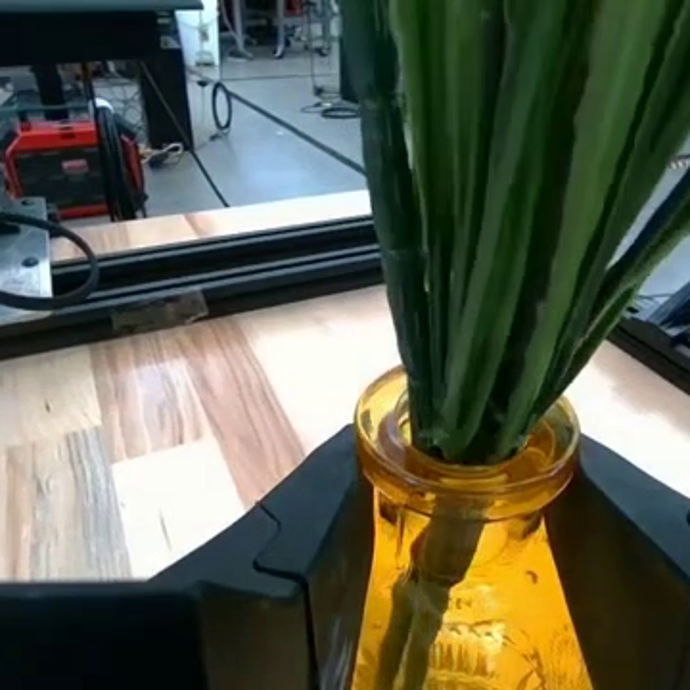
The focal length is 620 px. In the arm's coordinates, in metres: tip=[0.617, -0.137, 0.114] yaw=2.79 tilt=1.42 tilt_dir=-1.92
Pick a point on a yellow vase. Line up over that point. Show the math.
Yellow vase: at (468, 621)
Going straight down, the gripper lands: below the image
Offset right in the image ≈ 0.001 m
Offset up in the image ≈ -0.025 m (measured parallel to the ground, though from here the point appears above the landing spot)
Image right, in the arm's axes = (cos(yaw), sin(yaw)) = (cos(2.79), sin(2.79)) = (-0.939, 0.344)
Image up, in the arm's axes = (-sin(yaw), cos(yaw)) = (-0.344, -0.939)
Move = offset right × image right + offset up × image up = 0.001 × (-0.939, 0.344) + (-0.025) × (-0.344, -0.939) = (0.008, 0.024) m
Goal = tip + move = (0.617, -0.137) + (0.008, 0.024) = (0.625, -0.113) m
Length of the move = √(0.008² + 0.024²) = 0.025 m
Already lined up (within 0.02 m)? 0.025 ≥ 0.02, so no
